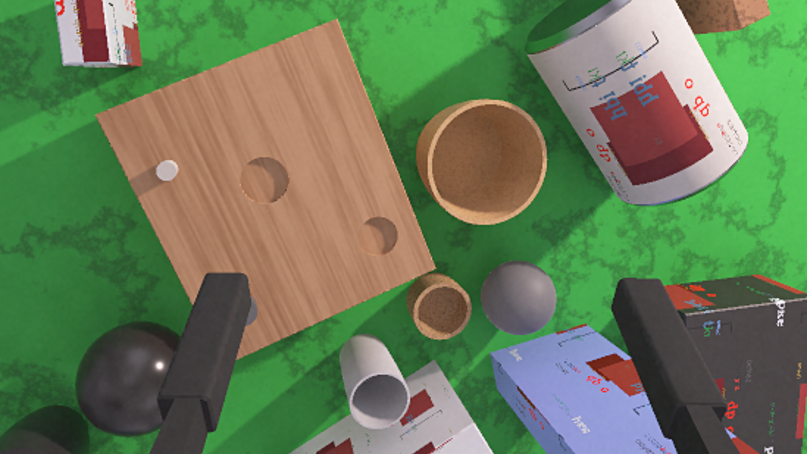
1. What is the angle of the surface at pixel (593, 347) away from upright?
0°
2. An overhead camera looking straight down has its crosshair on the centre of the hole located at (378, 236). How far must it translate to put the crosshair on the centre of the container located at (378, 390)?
85 millimetres
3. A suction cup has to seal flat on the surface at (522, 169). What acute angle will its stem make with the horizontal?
6°
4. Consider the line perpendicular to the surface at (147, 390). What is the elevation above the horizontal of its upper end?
67°
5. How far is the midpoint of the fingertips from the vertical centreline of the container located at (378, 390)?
115 millimetres
